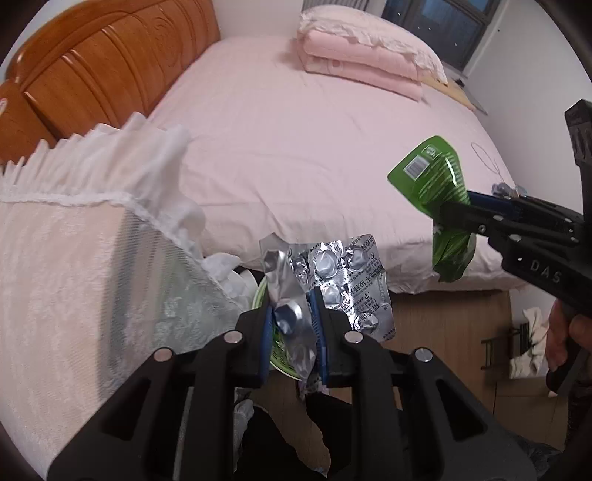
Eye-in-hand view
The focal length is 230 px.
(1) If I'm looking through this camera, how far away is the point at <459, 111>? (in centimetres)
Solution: 105.9
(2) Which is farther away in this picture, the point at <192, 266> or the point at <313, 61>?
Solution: point at <313, 61>
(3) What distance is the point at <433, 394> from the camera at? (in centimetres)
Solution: 4.5
